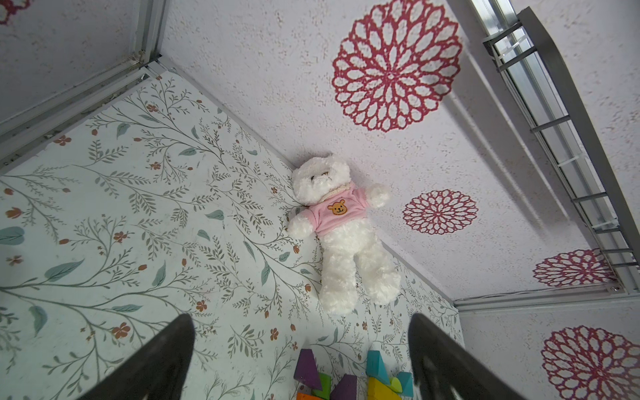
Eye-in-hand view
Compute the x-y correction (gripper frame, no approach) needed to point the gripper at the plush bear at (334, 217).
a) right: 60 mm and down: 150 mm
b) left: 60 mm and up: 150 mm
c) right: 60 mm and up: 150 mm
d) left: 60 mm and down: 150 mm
a
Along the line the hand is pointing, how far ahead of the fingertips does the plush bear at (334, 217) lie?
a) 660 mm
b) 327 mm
b
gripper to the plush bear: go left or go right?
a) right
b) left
a
